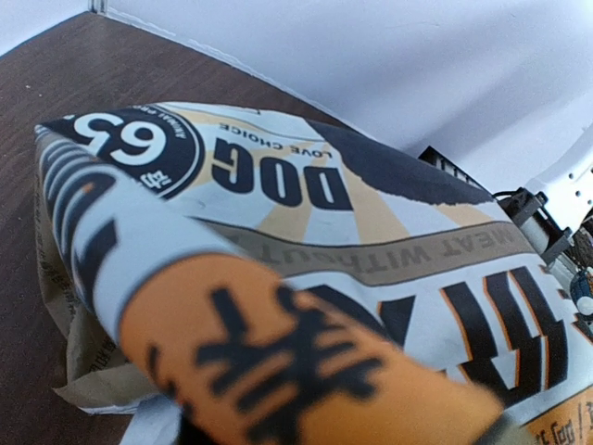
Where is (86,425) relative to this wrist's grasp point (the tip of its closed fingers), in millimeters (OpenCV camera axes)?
(-159, 88, 65)

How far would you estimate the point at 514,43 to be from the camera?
12.11 inches

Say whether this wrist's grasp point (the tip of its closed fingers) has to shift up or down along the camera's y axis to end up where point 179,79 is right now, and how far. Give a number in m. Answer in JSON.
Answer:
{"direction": "up", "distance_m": 0.259}

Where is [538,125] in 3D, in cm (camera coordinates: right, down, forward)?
(37.1, -16.8, 38.0)

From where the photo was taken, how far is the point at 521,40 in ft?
0.985

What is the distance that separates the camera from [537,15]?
0.265 metres

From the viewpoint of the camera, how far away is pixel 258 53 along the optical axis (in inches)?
17.79

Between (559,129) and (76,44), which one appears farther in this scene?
(559,129)

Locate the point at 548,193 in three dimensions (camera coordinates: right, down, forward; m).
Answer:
(0.236, -0.037, 0.237)

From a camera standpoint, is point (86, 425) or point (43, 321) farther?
point (43, 321)

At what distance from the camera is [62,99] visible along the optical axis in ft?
0.917

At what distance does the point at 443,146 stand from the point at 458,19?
212mm

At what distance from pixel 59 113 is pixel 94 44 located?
0.169m

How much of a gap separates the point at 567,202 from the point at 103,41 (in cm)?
64.3

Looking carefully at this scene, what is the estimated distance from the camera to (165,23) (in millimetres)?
437

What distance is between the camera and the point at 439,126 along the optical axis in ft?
1.463

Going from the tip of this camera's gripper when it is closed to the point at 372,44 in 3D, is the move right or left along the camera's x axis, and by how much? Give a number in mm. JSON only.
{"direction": "right", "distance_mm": 95}

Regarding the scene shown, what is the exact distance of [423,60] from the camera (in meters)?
0.378

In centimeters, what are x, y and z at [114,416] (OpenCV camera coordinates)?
(-13.8, 13.3, 16.9)

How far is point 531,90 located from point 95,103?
0.590 m

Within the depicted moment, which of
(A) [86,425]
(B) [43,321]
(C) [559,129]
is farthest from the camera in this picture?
(C) [559,129]

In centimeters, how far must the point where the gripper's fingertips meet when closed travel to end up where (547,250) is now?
28.7

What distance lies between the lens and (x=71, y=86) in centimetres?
29.4

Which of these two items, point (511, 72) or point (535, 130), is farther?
point (535, 130)

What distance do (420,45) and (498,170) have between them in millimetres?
255

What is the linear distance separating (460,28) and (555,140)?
24.5 centimetres

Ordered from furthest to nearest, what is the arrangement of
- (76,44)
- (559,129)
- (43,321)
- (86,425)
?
(559,129), (76,44), (43,321), (86,425)
